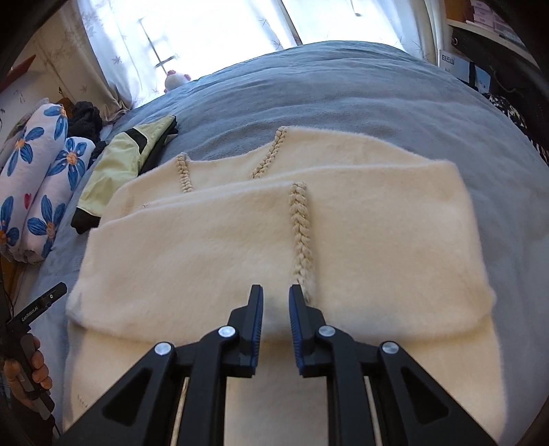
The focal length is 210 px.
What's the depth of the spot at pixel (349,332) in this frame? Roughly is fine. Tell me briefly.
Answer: Approximately 129 mm.
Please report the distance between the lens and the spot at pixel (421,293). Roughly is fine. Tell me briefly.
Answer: The spot at pixel (421,293) sits about 125 mm away.
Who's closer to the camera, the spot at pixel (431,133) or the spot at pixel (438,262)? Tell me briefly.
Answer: The spot at pixel (438,262) sits closer.
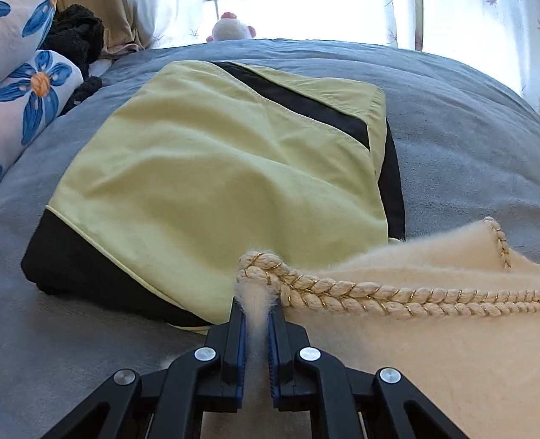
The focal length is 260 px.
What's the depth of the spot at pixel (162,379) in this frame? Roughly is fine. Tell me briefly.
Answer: Approximately 61 mm.
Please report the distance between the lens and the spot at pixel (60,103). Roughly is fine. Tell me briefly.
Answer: The spot at pixel (60,103) sits about 418 mm away.
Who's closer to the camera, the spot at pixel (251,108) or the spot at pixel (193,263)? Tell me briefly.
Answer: The spot at pixel (193,263) sits closer.
